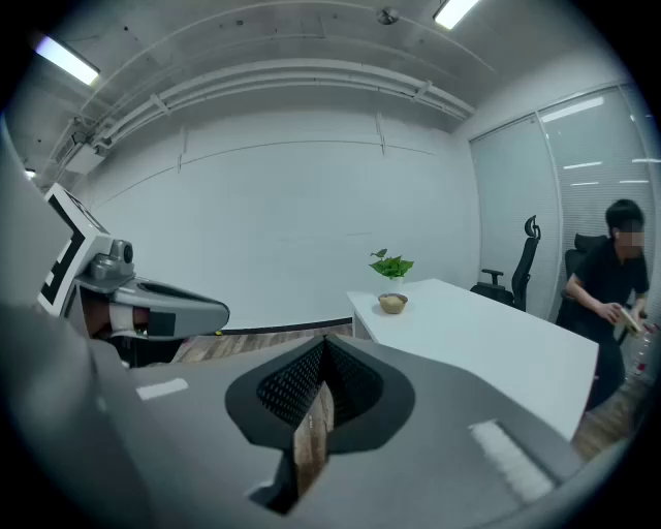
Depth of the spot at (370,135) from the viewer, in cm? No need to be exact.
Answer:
155
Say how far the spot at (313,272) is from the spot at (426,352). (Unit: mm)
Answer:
1400
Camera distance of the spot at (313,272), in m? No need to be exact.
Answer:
1.66
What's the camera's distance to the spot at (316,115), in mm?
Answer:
1438
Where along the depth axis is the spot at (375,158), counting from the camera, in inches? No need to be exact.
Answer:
63
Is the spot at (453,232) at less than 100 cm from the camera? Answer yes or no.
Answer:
No
